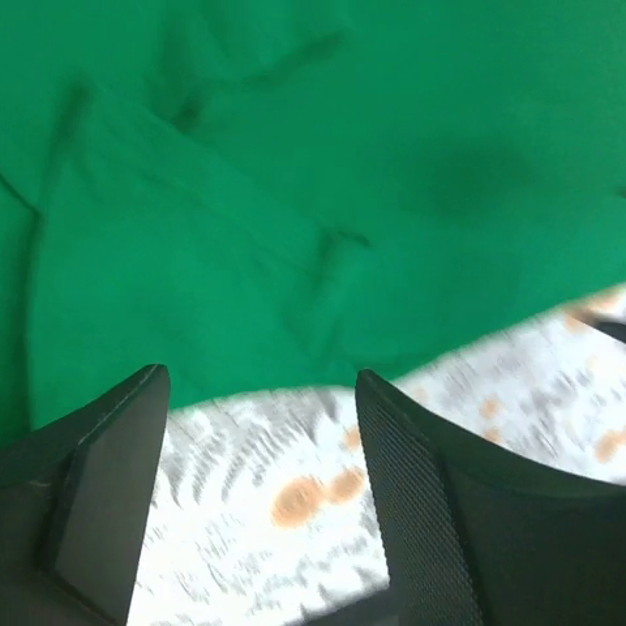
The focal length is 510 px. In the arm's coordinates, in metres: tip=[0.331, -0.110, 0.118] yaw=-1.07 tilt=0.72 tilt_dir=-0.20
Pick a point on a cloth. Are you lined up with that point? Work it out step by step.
Cloth: at (431, 208)
Where the gripper would land if lowered straight down: (151, 290)
Gap right in the image ≈ 0.165 m
Gap up in the image ≈ 0.027 m
Image right, in the arm's axes = (cos(yaw), sin(yaw)) = (cos(-1.07), sin(-1.07)) = (0.480, -0.877)
Image up, in the arm's axes = (-sin(yaw), cos(yaw)) = (0.877, 0.480)
Move = gap right × image right + gap up × image up = 0.165 × (0.480, -0.877) + 0.027 × (0.877, 0.480) = (0.103, -0.132) m
New position = tip + move = (0.331, -0.110) + (0.103, -0.132) = (0.434, -0.242) m
Length of the move = √(0.103² + (-0.132)²) = 0.167 m
Lined up (within 0.02 m)? 0.167 ≥ 0.02, so no
